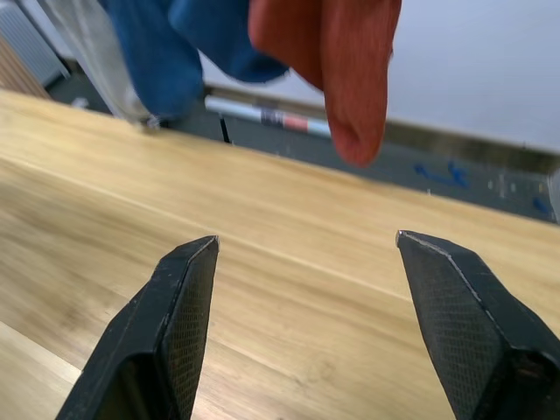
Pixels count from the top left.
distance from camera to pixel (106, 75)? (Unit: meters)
0.35 meters

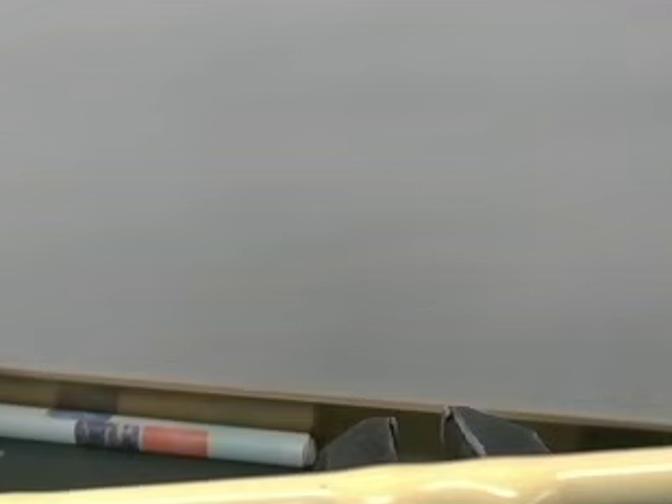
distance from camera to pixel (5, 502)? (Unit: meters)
0.07 meters

